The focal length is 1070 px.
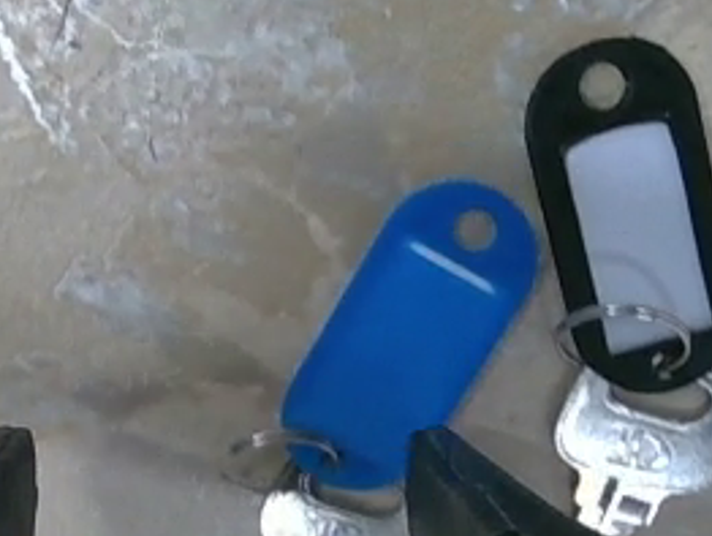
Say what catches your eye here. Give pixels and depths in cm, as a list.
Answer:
- blue-tagged key (414,330): 15.2 cm
- white label (634,229): 14.9 cm

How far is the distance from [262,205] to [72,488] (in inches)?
2.17

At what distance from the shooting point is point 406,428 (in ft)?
0.51

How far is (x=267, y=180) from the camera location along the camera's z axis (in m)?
0.15

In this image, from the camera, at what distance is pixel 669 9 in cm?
14.5

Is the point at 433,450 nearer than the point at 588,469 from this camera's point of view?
Yes

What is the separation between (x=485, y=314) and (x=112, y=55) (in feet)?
0.21

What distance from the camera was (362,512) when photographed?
158 mm

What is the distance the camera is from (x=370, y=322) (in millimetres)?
153

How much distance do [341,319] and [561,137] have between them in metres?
0.04

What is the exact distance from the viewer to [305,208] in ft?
0.50

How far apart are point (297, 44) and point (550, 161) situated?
3.7cm

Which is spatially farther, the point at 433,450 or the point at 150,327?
the point at 150,327

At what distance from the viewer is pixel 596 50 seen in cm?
14.5

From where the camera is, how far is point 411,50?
14.7 cm

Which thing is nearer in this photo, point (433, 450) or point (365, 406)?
point (433, 450)

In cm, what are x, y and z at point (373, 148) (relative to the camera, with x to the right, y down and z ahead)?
(0.2, -1.6, 15.0)

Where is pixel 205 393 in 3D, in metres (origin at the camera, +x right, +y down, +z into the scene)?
(-0.023, 0.019, 0.160)
